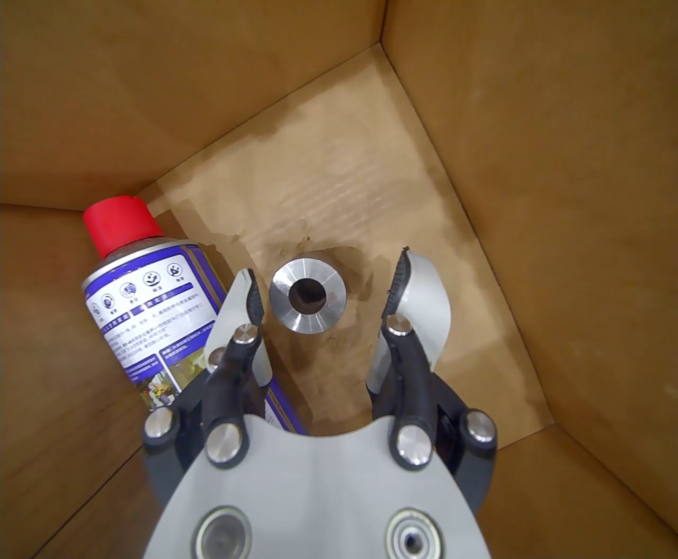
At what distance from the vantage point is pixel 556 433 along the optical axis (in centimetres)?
16.3

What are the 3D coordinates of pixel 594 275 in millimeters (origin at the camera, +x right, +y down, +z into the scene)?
(99, 2, 87)

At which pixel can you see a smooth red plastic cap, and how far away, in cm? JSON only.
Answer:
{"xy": [122, 222], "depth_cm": 12.9}

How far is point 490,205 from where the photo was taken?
0.130 meters

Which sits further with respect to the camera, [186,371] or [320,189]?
[320,189]

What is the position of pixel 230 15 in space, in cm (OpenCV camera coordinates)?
(-3.8, -9.7, 9.0)

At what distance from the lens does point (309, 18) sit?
109 millimetres

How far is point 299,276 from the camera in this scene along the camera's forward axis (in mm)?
121

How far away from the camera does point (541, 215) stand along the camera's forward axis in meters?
0.099

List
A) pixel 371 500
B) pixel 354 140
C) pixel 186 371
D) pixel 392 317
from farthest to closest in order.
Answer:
pixel 354 140
pixel 186 371
pixel 392 317
pixel 371 500

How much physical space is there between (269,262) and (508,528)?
218 millimetres

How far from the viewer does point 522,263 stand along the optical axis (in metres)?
0.128

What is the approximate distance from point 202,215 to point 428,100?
15.6cm

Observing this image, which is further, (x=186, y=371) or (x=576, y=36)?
(x=186, y=371)

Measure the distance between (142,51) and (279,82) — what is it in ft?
0.238

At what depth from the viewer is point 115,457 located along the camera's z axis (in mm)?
111

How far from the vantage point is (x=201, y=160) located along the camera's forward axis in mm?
167

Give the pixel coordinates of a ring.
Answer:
(329, 280)

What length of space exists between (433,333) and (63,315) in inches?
6.86
